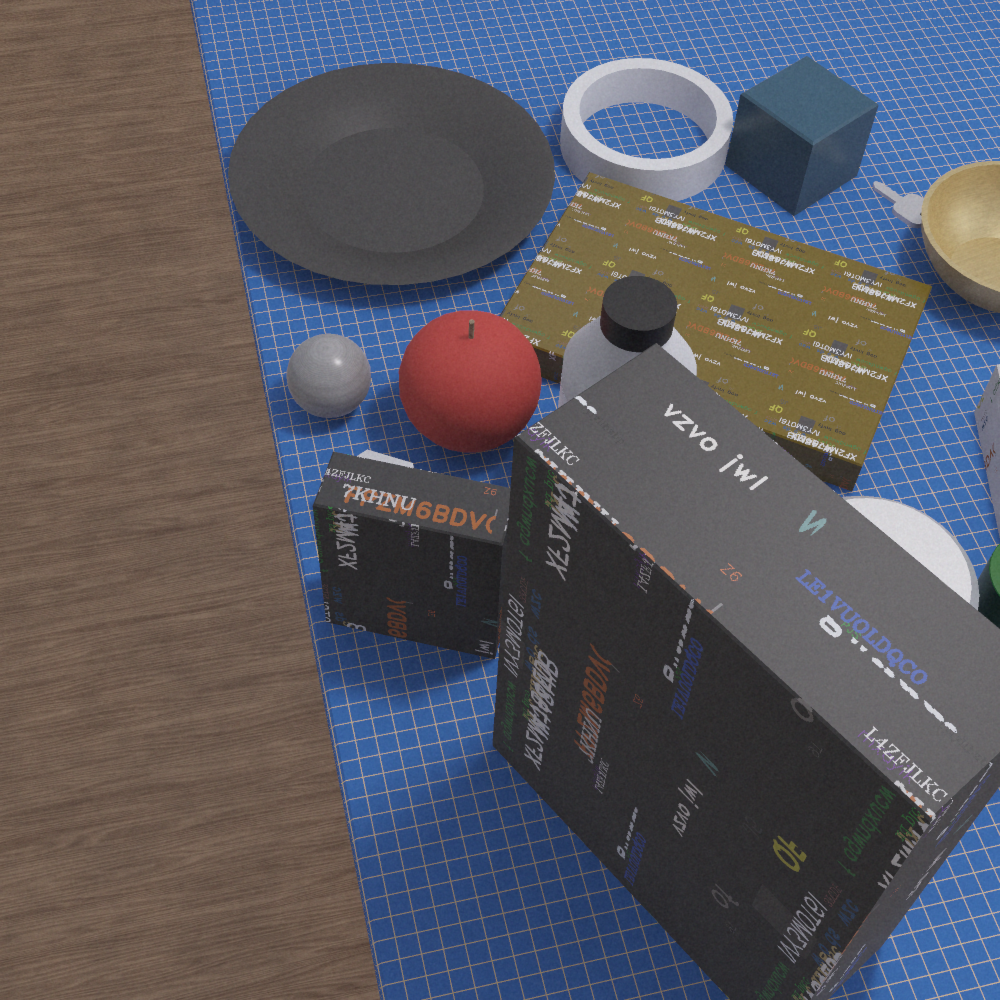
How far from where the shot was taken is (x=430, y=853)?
0.579 metres

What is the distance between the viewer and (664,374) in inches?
17.89

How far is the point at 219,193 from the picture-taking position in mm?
2132

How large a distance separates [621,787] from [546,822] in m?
0.077

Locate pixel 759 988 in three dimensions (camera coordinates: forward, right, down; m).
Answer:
(0.520, 0.092, 0.173)

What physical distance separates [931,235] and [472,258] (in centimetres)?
23.2

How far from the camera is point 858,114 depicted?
770 millimetres

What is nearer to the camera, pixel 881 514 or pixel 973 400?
pixel 881 514

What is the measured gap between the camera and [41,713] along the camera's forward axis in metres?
1.635

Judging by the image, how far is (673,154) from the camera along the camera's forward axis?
824 mm

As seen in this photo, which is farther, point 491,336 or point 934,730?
point 491,336

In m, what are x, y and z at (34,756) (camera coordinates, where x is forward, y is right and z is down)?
(1.605, -0.510, 0.281)

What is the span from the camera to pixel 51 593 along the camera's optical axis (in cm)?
172.7

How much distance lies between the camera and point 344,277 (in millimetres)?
733

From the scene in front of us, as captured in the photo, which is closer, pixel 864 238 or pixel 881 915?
pixel 881 915

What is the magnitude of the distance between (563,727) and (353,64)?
19.01 inches

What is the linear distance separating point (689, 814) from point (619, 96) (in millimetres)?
491
